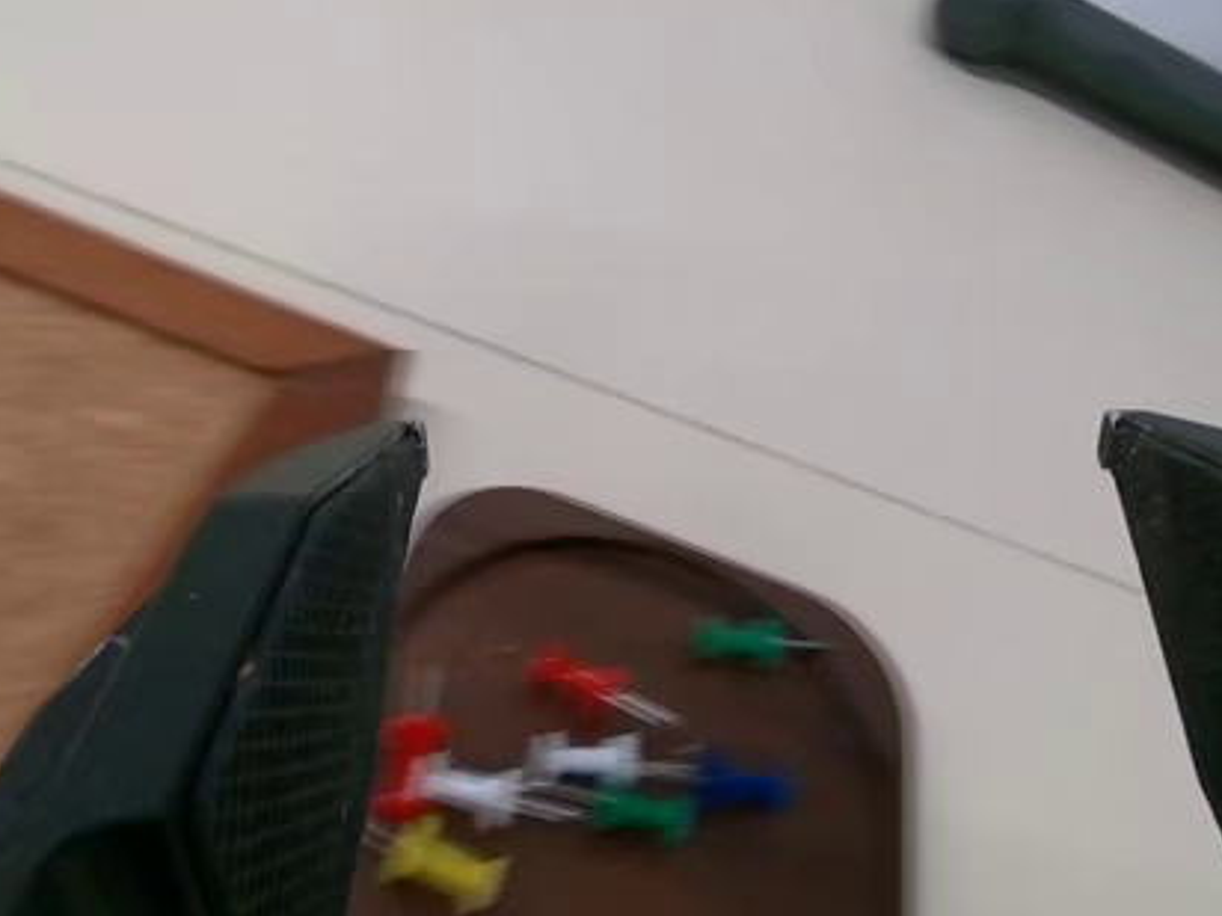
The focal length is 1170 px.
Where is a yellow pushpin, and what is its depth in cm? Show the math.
Position in the image: (416, 855)
Endpoints: (392, 841), (501, 889)
Span in the image = sqrt((501 - 392)^2 + (889 - 841)^2) = 119 px
True span ≈ 1.6 cm
Depth = focal length * true span / span in the image = 1170 * 1.6 / 119 = 15.7 cm
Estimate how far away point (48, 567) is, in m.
0.17
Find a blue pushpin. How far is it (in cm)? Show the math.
Position in the image: (728, 787)
Endpoints: (699, 776), (785, 807)
Span in the image = sqrt((785 - 699)^2 + (807 - 776)^2) = 91 px
True span ≈ 1.5 cm
Depth = focal length * true span / span in the image = 1170 * 1.5 / 91 = 19.3 cm
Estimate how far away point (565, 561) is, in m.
0.20
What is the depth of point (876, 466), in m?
0.27
